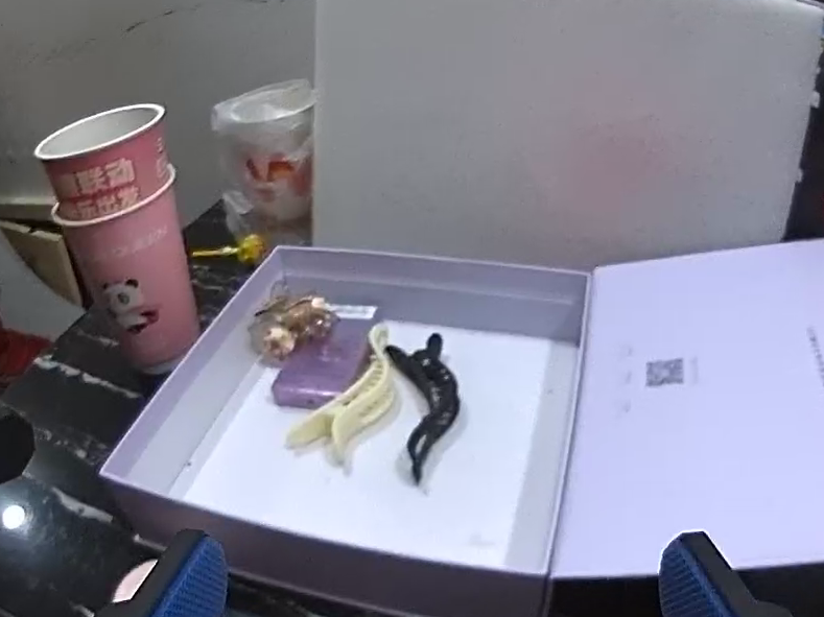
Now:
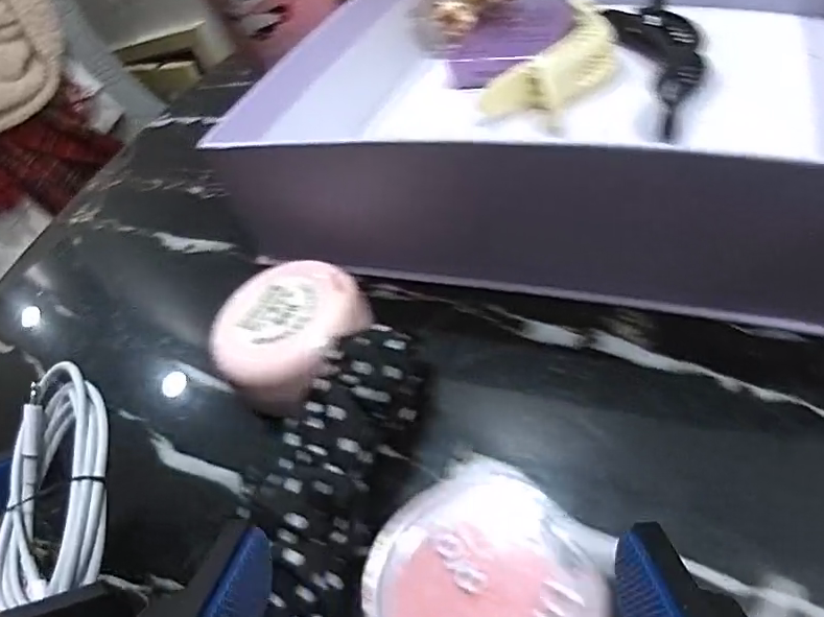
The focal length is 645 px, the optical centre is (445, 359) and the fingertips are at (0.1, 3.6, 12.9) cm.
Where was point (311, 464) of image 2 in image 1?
out of view
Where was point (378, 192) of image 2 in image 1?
[214, 535]
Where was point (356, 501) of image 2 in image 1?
out of view
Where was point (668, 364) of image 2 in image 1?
out of view
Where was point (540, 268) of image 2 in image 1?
[316, 584]
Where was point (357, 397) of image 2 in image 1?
out of view
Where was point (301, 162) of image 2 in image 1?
[165, 509]
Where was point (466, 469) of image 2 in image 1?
out of view
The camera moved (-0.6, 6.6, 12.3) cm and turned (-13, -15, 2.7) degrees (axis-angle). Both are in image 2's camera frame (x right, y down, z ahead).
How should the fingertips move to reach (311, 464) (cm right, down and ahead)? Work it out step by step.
In image 1: out of view, so can't triangulate
Depth by eye ≈ 15.2 cm
Right of the camera = (x − centre x) × depth / focal length = (311 − 445) × 15.2 / 645 = -3.2 cm
Down from the camera = (y − centre y) × depth / focal length = (464 − 359) × 15.2 / 645 = 2.5 cm
Offset = (right, down, depth) − fingertips = (-3.2, 2.5, 15.2) − (0.1, 3.6, 12.9) = (-3.3, -1.1, 2.3) cm
Between the fingers? no
